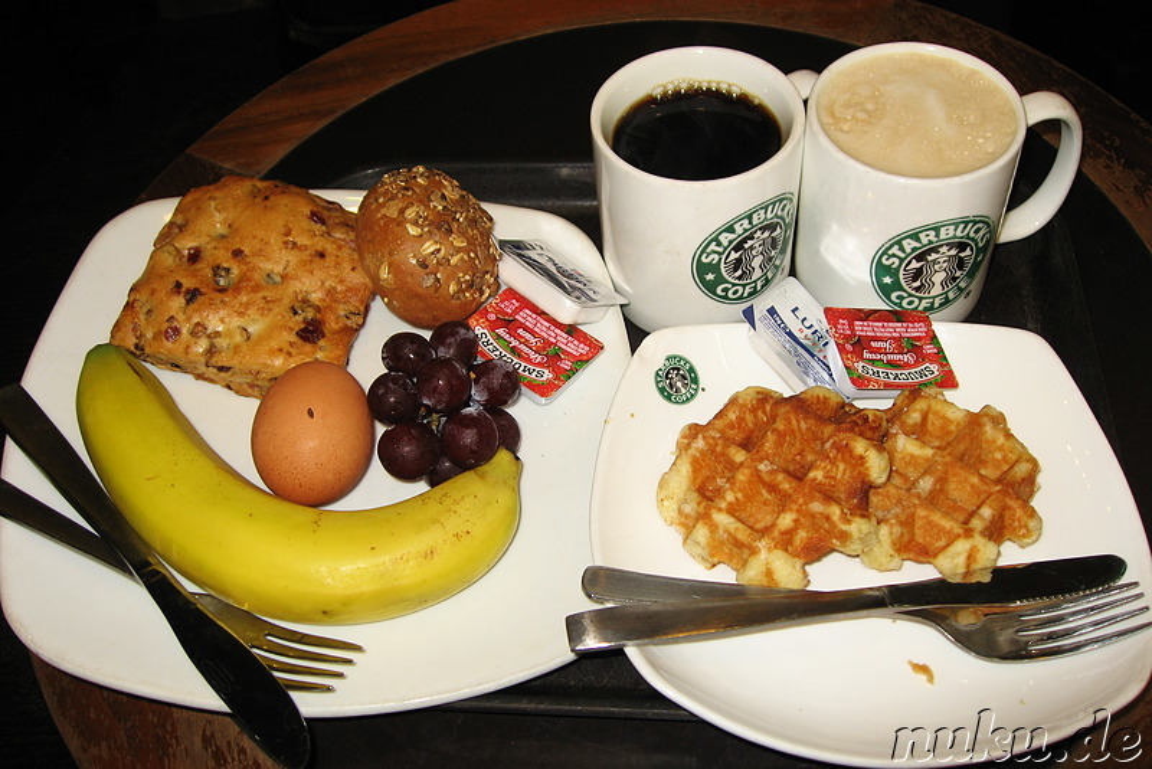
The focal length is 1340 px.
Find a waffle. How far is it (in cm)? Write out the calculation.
Location: (847, 486)
Edge pixels: (660, 486), (1034, 486)
Apparent size = 1034 - 660 = 374 px
True size ≈ 14.0 cm
Distance from the camera = focal length · true size / apparent size = 1340 · 14.0 / 374 = 50.2 cm
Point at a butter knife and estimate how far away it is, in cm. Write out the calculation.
Location: (802, 606)
Edge pixels: (569, 619), (1122, 572)
Apparent size = √((1122 - 569)² + (619 - 572)²) = 555 px
True size ≈ 19.5 cm
Distance from the camera = focal length · true size / apparent size = 1340 · 19.5 / 555 = 47.1 cm
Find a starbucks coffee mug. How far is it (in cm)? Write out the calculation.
Location: (919, 177)
Edge pixels: (818, 298), (1002, 77)
Apparent size = √((1002 - 818)² + (298 - 77)²) = 288 px
True size ≈ 11.5 cm
Distance from the camera = focal length · true size / apparent size = 1340 · 11.5 / 288 = 53.5 cm
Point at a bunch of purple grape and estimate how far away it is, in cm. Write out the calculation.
Location: (442, 403)
Edge pixels: (435, 484), (448, 321)
Apparent size = √((448 - 435)² + (484 - 321)²) = 164 px
True size ≈ 6.5 cm
Distance from the camera = focal length · true size / apparent size = 1340 · 6.5 / 164 = 53.1 cm
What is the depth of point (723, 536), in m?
0.489
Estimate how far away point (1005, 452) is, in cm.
49.7
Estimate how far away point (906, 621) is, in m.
0.483
